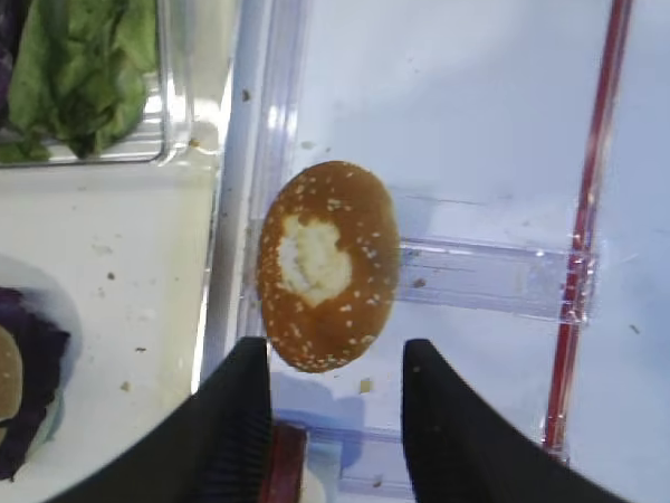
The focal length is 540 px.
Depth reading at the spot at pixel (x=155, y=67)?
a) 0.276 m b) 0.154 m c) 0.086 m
a

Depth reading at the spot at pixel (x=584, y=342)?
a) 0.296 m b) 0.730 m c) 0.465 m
a

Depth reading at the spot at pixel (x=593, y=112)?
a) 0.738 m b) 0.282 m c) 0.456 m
b

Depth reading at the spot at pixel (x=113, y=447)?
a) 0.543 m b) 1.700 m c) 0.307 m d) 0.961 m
c

